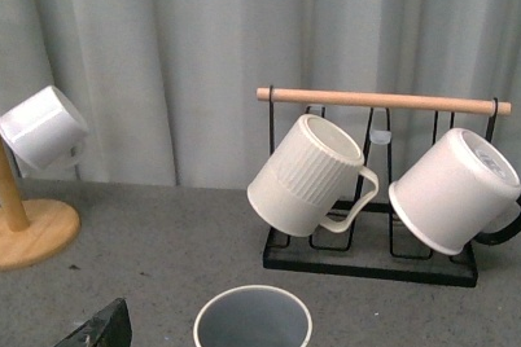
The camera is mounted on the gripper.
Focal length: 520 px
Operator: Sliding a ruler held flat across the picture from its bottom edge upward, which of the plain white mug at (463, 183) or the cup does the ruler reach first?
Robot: The cup
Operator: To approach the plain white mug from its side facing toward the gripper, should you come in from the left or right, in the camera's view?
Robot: Left
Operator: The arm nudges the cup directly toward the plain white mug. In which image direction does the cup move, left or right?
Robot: Right
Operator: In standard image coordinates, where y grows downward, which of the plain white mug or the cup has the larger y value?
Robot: The cup
